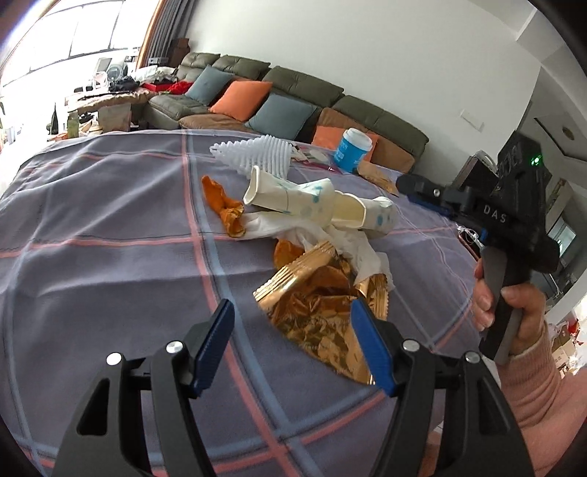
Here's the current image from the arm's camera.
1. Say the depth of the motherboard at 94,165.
I'd need a view that shows the motherboard, and this one doesn't.
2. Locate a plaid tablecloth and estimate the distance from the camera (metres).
110,228, 0.131 m
